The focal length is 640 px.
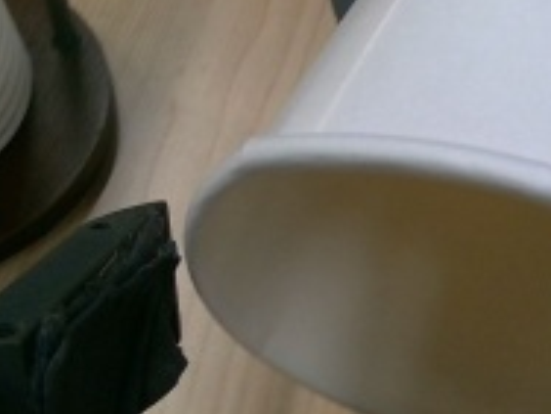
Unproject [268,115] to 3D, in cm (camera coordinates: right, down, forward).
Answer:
(-0.2, -3.0, 21.6)

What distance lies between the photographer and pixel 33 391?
0.065 m

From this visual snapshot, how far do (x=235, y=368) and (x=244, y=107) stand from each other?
87 millimetres

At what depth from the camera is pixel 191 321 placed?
0.184 meters

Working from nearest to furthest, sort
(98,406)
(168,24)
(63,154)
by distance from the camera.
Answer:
(98,406), (63,154), (168,24)

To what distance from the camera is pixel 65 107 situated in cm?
20.2

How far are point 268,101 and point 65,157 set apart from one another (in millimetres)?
66

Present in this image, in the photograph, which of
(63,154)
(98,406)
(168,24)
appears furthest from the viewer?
(168,24)

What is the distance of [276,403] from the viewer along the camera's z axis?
0.174 m

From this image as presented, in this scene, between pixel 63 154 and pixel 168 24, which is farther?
pixel 168 24

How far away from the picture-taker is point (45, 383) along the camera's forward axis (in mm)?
65

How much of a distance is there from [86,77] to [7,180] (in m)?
0.040

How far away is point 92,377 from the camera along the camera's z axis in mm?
73

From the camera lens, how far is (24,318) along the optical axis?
0.223ft

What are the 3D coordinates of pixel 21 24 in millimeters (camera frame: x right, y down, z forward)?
(-78, -57, 215)

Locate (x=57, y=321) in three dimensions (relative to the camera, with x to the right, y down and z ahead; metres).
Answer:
(-0.022, 0.012, 0.069)

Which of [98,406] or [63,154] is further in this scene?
[63,154]

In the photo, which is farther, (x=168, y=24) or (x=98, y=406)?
(x=168, y=24)

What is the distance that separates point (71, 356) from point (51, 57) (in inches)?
6.34

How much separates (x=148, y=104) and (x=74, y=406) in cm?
15.7

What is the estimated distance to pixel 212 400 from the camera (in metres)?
0.174

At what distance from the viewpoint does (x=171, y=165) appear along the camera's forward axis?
0.678 feet
